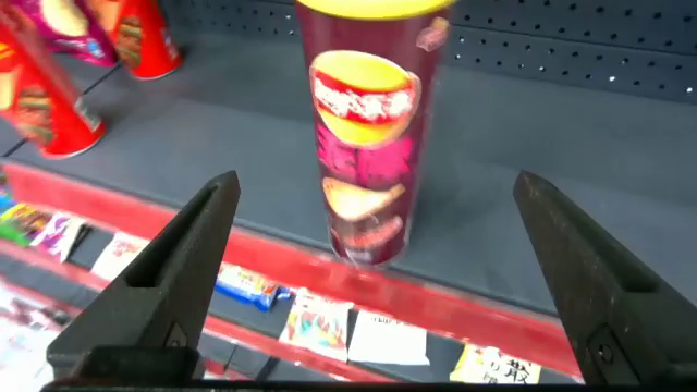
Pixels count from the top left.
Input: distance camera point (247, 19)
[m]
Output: Point (247, 19) sits about 0.51 m away.
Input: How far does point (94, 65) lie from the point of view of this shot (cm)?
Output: Its depth is about 48 cm.
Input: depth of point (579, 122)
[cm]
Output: About 39 cm.
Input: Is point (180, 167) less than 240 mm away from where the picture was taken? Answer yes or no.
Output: No
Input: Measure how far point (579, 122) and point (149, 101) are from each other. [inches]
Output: Approximately 19 in.
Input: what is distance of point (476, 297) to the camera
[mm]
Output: Its depth is about 267 mm.
